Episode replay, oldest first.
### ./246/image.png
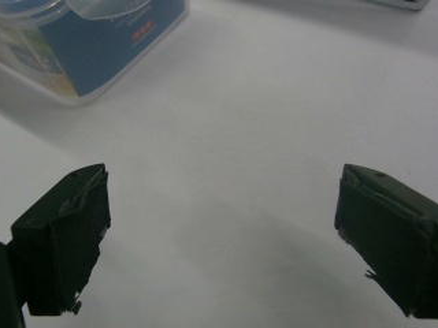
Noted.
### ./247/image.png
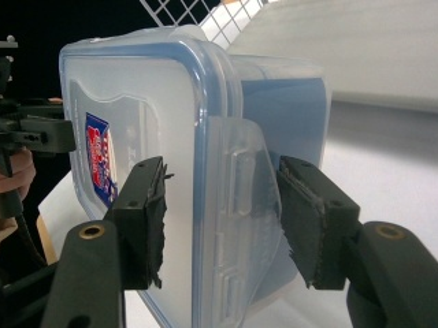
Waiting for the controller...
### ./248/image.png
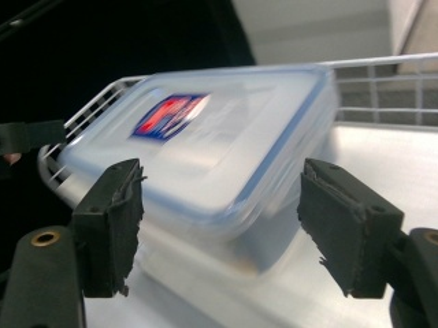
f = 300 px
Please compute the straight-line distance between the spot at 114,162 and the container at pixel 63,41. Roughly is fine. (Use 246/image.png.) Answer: approx 61 mm
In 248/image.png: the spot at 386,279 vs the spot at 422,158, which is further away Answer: I think the spot at 422,158.
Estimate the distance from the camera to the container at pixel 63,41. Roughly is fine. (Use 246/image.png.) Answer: Looks like 130 mm.
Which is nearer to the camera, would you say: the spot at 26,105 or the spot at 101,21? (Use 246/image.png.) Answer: The spot at 101,21, by the look of it.
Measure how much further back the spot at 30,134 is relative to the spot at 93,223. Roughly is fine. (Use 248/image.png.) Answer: About 189 mm.
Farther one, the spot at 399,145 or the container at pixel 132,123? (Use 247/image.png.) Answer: The spot at 399,145.
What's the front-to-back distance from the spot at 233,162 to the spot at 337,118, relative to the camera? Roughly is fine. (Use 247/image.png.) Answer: by 163 mm
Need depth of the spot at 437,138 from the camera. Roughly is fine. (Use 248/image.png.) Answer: The camera is 425 mm from the spot at 437,138.
